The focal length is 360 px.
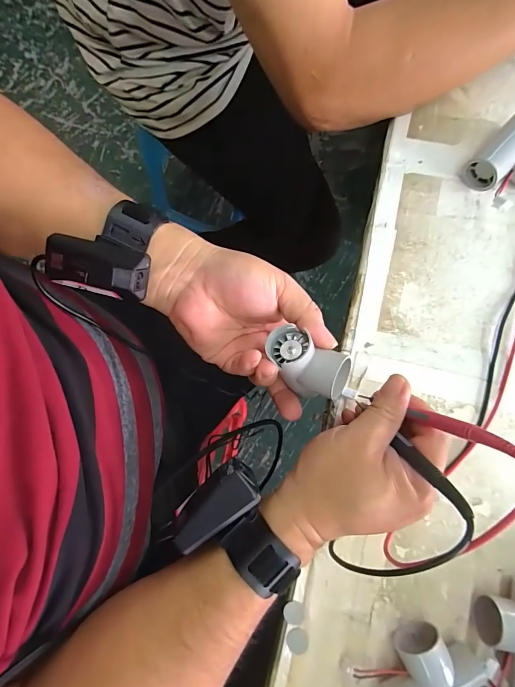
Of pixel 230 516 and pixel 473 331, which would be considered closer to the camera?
pixel 230 516

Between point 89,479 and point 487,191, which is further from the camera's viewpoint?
point 487,191

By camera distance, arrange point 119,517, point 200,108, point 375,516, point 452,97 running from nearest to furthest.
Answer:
point 375,516 < point 119,517 < point 452,97 < point 200,108

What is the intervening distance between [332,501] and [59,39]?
179.3 centimetres

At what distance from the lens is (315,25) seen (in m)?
0.319

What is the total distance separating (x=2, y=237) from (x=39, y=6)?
1685 mm

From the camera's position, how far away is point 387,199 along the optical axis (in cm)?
36.7

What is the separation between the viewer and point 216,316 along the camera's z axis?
276mm

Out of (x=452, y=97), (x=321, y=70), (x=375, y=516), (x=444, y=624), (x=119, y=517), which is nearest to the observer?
(x=375, y=516)

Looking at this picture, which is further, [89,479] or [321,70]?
[321,70]

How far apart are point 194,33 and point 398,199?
0.387 metres

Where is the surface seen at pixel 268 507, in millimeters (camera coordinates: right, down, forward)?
(7, 119, 254)

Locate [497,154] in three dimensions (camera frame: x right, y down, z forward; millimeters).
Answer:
(212, -165, 343)

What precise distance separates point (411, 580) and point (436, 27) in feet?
1.537

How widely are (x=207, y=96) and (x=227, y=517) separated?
1.867 ft

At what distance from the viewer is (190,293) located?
27.1cm

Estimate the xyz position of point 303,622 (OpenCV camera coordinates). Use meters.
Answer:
(0.037, 0.232, 0.287)

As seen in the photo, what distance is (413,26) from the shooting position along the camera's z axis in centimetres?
33.1

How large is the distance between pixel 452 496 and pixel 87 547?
236 millimetres

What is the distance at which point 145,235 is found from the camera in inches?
10.42

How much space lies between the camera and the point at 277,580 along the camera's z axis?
23.1 cm

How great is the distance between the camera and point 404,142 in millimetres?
381

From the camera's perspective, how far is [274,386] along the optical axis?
1.027ft
